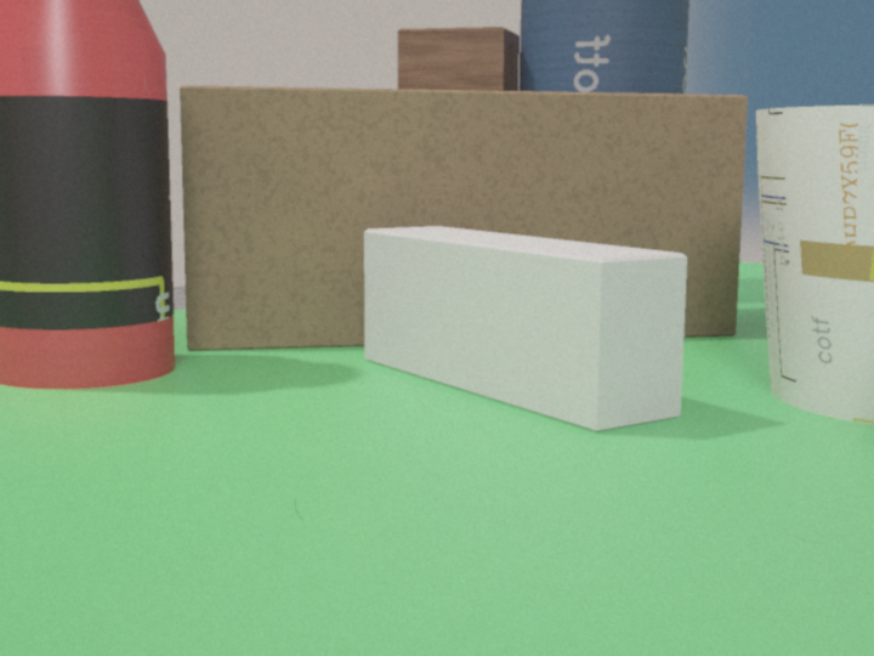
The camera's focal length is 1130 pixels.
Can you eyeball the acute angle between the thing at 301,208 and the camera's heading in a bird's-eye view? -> Approx. 79 degrees
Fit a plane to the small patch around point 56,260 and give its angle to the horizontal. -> Approx. 90 degrees
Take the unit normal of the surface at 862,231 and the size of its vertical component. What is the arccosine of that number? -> Approx. 84 degrees
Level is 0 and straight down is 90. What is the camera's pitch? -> Approx. 9 degrees
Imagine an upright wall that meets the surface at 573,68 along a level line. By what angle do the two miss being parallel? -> Approx. 0 degrees
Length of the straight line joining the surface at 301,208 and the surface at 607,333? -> Approx. 5 inches
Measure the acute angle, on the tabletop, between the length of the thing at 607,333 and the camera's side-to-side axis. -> Approx. 56 degrees
